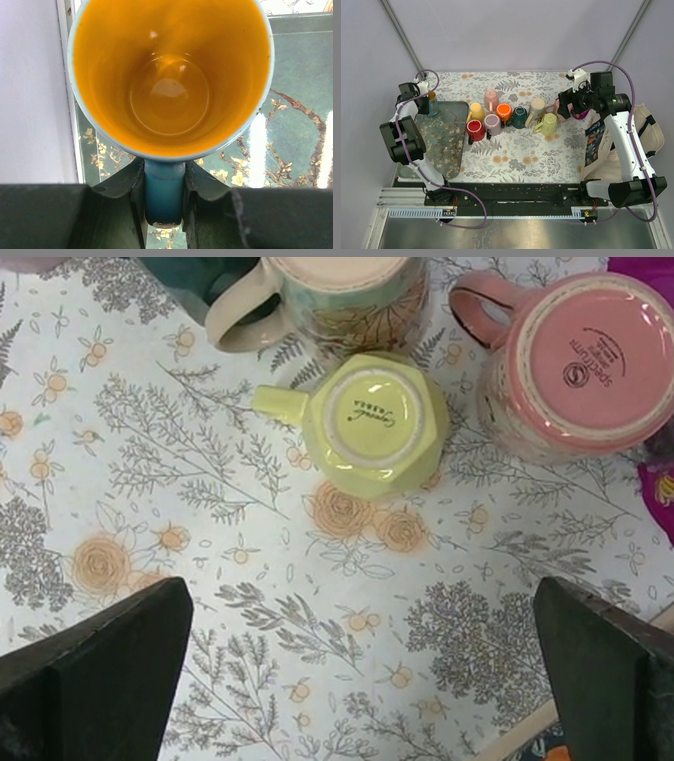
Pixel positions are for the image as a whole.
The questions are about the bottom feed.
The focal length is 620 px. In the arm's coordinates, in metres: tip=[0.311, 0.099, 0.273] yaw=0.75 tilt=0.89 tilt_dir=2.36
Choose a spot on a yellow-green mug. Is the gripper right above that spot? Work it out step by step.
Yellow-green mug: pixel (371, 422)
Spot straight below the gripper: (383, 549)
Offset right in the image ≈ -0.003 m
Offset up in the image ≈ 0.066 m
Image right, in the arm's axes = (cos(yaw), sin(yaw)) = (cos(0.75), sin(0.75)) = (0.732, 0.682)
Image up, in the arm's axes = (-sin(yaw), cos(yaw)) = (-0.682, 0.732)
Move = offset right × image right + offset up × image up = -0.003 × (0.732, 0.682) + 0.066 × (-0.682, 0.732) = (-0.047, 0.046) m
Target = tip + move = (0.311, 0.099) + (-0.047, 0.046) = (0.264, 0.145) m
Length of the move = √((-0.047)² + 0.046²) = 0.066 m
Lined up (within 0.02 m)? 0.066 ≥ 0.02, so no
